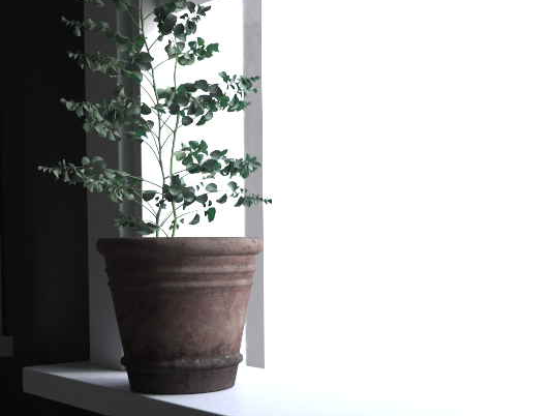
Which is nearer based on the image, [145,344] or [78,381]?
[145,344]

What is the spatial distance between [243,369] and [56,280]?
92 centimetres

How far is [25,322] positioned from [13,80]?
2.72 ft

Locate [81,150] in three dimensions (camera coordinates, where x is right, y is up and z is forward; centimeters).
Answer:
(-59, 17, 289)

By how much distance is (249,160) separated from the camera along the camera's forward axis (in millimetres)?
2032

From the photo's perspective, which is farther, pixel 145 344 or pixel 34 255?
pixel 34 255

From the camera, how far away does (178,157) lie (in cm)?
224

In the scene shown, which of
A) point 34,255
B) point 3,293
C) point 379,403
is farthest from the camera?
point 3,293

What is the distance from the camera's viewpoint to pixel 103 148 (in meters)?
2.48

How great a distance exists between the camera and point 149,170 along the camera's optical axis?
2399 millimetres

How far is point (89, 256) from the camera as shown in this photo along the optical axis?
2541mm

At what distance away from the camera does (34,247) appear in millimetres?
3156

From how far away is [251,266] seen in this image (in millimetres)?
2087

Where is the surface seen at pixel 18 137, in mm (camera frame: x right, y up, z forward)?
(-878, 236, 3261)

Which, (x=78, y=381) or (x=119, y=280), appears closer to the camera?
(x=119, y=280)

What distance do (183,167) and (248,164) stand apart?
0.58m

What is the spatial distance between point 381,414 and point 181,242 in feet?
1.83

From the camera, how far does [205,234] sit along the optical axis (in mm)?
2598

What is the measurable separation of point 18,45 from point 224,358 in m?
1.68

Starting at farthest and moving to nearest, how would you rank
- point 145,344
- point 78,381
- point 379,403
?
point 78,381, point 145,344, point 379,403

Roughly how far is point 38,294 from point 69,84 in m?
0.71

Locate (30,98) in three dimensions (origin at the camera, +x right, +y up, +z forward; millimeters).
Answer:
(-813, 356, 3179)

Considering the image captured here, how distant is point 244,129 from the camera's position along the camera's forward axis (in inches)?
106
